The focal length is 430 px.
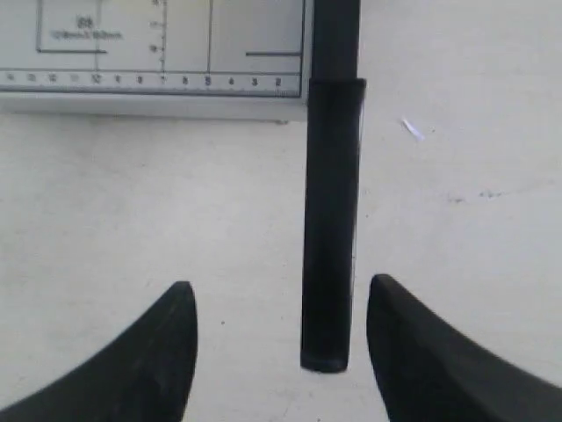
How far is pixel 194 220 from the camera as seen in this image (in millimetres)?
226

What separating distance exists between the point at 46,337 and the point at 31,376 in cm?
2.2

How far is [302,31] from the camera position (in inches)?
7.29

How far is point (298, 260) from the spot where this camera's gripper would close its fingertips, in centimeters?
9.9

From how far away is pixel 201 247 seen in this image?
0.739 ft

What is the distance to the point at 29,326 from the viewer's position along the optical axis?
9.17 inches

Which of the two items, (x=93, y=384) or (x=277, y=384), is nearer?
(x=93, y=384)

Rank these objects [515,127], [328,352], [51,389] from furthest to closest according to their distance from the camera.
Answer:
[515,127], [328,352], [51,389]

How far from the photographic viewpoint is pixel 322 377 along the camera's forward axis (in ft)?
0.695

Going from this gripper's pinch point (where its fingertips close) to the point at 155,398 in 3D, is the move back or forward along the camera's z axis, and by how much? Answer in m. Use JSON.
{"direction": "back", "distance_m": 0.035}

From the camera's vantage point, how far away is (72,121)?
0.776 ft

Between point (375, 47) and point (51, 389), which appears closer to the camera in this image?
point (51, 389)

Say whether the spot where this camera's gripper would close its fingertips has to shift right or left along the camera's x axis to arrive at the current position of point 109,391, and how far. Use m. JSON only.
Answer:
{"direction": "left", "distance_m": 0.026}

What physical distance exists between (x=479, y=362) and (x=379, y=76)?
0.553 ft

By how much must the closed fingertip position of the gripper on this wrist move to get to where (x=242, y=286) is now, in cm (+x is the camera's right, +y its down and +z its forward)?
(-1.8, 1.7, 10.1)

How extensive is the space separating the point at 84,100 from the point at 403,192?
0.157 meters

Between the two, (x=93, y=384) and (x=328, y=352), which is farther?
(x=328, y=352)

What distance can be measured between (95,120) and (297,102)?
4.63 inches

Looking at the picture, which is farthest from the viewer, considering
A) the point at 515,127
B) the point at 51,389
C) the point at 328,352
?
the point at 515,127

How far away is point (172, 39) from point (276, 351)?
0.155 metres

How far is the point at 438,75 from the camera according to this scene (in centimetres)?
21.5

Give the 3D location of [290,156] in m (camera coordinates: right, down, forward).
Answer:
(0.006, -0.018, 0.222)

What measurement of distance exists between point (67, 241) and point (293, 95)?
14.6 cm

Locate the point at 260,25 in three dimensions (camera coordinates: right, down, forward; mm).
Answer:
(-8, -71, 187)

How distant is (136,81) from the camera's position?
193mm

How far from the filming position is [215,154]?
22.7 centimetres

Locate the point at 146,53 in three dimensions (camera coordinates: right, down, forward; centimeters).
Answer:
(-5.9, -6.1, 19.3)
